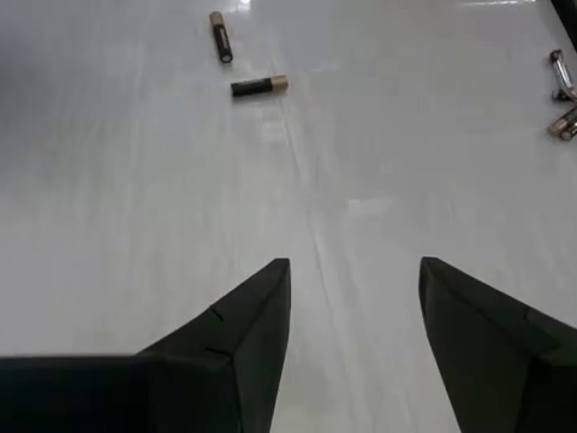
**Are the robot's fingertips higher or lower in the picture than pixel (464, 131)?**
The robot's fingertips are lower in the picture.

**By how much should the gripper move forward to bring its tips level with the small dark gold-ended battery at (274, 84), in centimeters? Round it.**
22 cm in the pointing direction.

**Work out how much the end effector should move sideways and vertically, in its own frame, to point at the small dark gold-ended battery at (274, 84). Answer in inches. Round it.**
It's 2 in to the left and 2 in up.

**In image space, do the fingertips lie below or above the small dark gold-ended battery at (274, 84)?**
The fingertips appear below the small dark gold-ended battery at (274, 84) in the photo.

